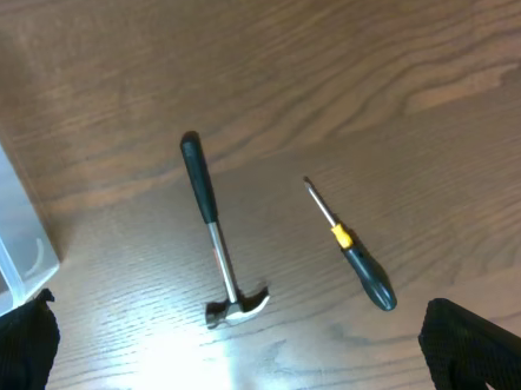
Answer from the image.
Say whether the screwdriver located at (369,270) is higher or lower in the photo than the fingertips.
Higher
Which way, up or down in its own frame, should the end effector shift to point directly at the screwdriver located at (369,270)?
Down
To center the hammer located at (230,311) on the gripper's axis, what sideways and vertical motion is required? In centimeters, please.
Left 0.7 centimeters; down 19.0 centimeters
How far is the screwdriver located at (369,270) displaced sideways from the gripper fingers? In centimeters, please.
Right 12.8 centimeters
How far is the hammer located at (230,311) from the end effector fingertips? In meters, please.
0.288 meters
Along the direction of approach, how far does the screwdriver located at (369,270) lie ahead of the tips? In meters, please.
0.233 meters
